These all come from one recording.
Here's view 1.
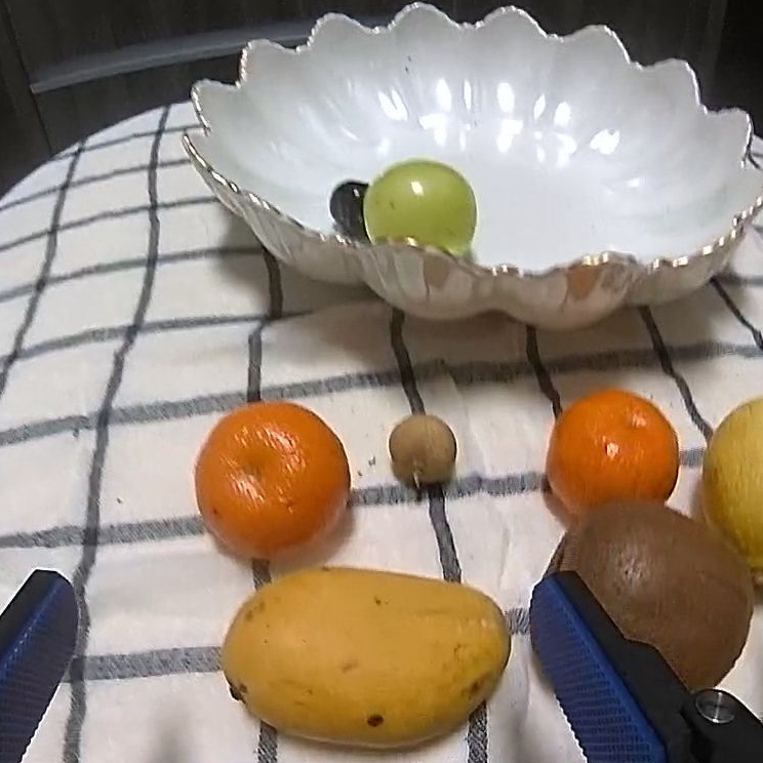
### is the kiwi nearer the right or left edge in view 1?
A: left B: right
B

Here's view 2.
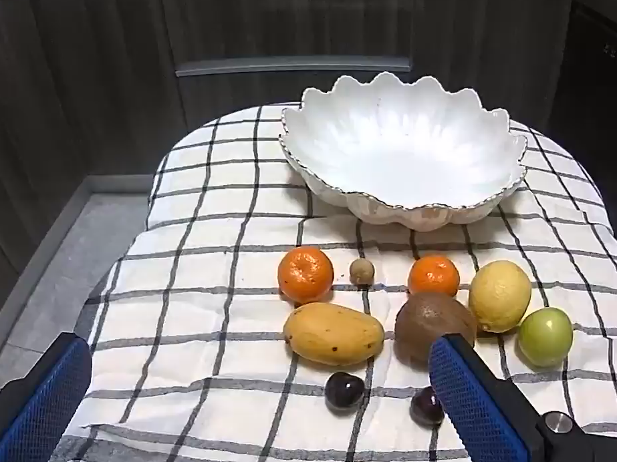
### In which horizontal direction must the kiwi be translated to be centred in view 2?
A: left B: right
A

